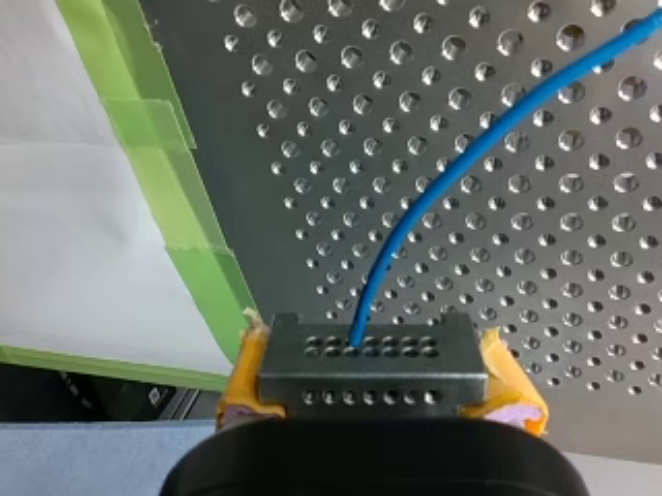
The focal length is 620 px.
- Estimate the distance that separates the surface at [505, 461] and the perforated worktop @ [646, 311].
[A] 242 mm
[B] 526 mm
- [A] 242 mm
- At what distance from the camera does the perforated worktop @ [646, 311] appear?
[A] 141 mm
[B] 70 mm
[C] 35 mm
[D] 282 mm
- [D] 282 mm
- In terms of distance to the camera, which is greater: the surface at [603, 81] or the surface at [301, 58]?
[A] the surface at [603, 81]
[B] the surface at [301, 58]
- [B] the surface at [301, 58]
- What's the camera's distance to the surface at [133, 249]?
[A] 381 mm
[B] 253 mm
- [A] 381 mm
